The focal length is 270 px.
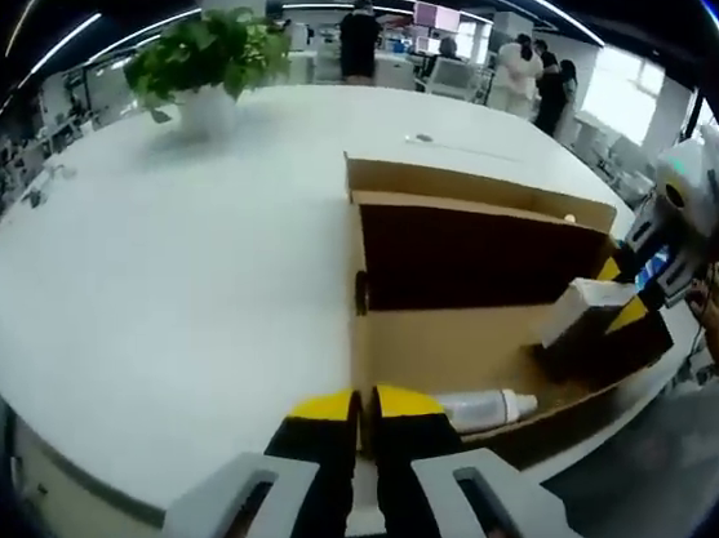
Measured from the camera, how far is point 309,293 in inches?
9.60

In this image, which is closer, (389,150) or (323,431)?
(323,431)

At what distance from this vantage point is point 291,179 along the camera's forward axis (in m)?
0.372

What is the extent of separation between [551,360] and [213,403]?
28.6cm

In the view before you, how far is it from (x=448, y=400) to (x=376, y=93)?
978 mm

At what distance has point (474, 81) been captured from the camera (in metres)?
2.060

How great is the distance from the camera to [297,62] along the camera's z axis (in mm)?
2263

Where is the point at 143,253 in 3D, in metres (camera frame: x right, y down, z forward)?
(-0.266, -0.019, 0.258)

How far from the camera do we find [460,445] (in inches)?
2.47

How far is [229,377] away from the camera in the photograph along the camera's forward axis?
0.183m

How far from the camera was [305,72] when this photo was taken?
2358 mm

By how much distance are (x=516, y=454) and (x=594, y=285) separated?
0.143 meters

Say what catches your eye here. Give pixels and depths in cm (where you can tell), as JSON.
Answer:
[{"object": "brown cardboard shoe box", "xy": [460, 334], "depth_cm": 20.9}, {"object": "potted plant", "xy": [208, 57]}, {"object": "white table", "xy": [176, 283], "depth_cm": 23.6}]

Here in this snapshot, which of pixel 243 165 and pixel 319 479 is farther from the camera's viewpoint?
pixel 243 165

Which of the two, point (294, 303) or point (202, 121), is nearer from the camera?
point (294, 303)

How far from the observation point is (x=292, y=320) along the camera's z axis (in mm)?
224

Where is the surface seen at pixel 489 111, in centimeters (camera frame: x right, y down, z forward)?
(54.3, -66.2, 90.7)

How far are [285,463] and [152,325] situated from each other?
0.743ft
